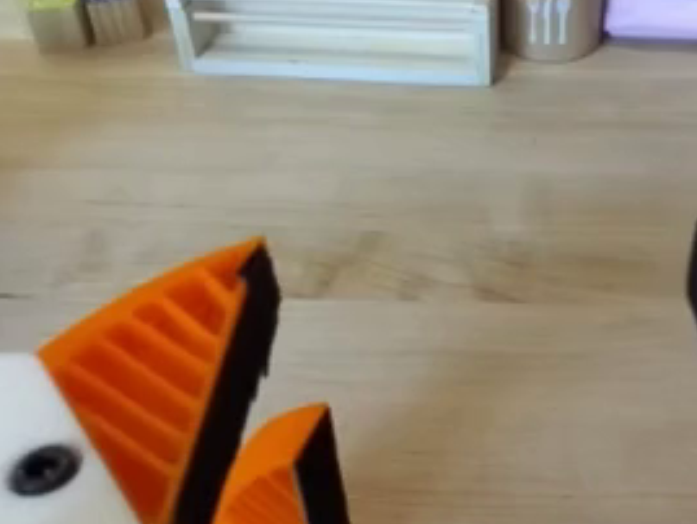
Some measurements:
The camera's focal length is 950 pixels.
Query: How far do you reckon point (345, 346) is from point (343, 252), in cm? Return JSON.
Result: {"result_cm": 5.8}
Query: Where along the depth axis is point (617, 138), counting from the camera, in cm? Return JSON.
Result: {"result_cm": 47.9}
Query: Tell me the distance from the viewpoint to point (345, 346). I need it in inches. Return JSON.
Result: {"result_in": 15.5}
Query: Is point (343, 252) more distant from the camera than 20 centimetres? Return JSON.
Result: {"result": true}
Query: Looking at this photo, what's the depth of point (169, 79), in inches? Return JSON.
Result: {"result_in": 22.3}
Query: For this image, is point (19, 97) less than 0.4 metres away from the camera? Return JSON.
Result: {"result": false}
